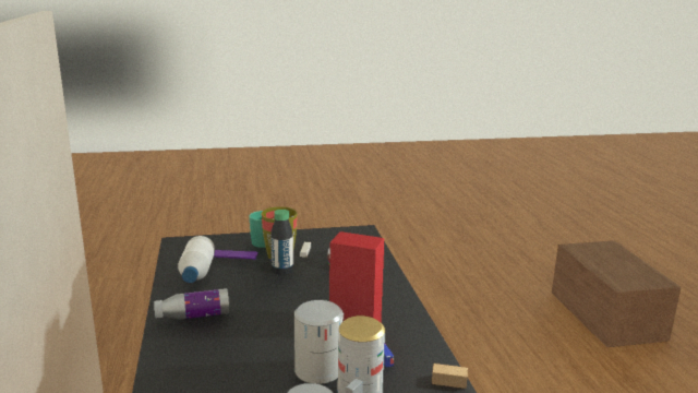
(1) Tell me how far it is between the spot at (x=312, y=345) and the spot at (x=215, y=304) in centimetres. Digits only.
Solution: 27
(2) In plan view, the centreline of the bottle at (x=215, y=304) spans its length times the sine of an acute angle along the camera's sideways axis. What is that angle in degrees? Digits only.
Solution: 74
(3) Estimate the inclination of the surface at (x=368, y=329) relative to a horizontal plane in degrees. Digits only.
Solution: 0
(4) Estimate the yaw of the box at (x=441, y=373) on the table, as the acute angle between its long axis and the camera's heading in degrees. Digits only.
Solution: 79
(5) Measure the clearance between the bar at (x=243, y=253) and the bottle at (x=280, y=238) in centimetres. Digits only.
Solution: 6
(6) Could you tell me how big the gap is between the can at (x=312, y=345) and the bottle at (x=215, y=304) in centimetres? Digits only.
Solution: 20
